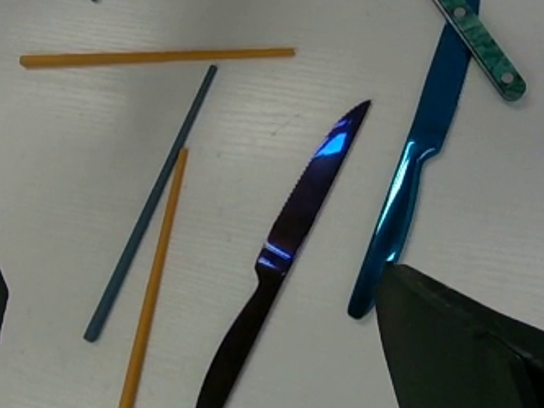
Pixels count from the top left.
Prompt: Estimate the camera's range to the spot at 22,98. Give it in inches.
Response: 16.5 in

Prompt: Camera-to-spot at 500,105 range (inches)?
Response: 14.4 in

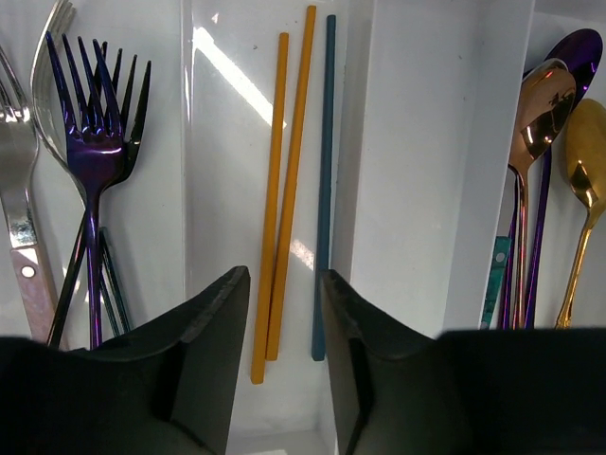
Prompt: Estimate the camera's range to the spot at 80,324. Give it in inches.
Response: 7.5 in

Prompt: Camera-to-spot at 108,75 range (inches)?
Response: 6.2 in

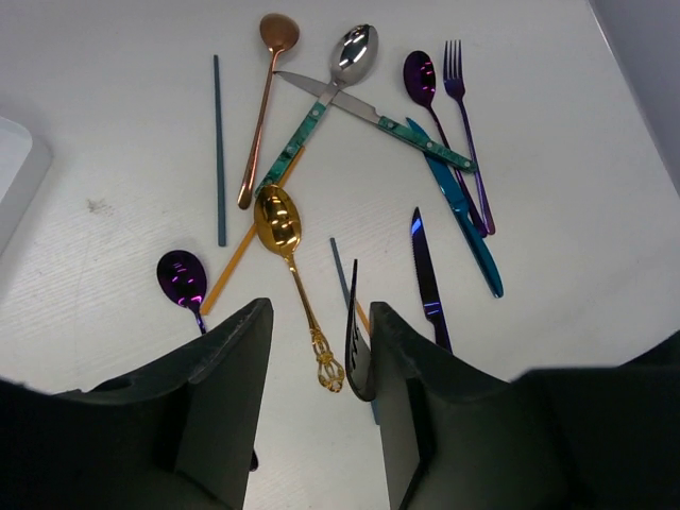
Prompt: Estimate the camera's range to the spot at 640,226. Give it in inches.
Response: 19.5 in

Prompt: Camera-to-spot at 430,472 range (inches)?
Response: 2.5 in

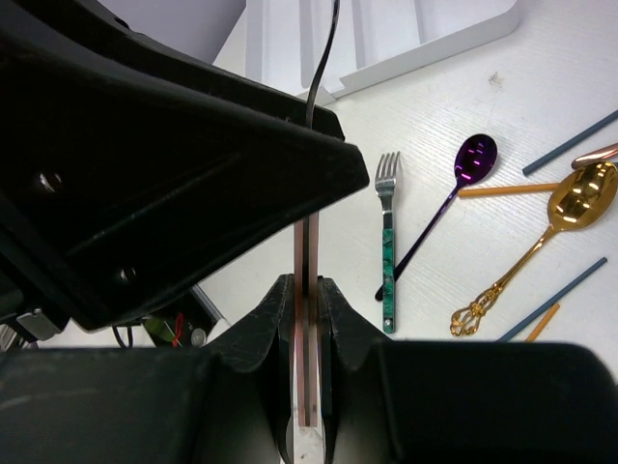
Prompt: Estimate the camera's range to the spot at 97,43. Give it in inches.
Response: 4.4 in

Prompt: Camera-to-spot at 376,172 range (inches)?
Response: 18.3 in

